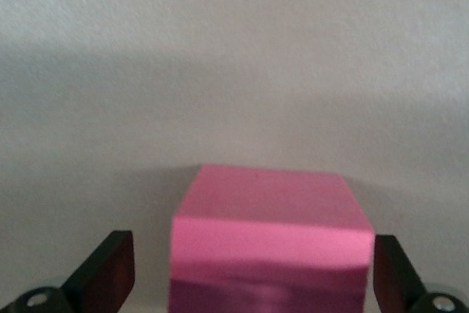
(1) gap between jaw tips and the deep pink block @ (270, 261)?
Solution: 4.8 cm from the fingertips.
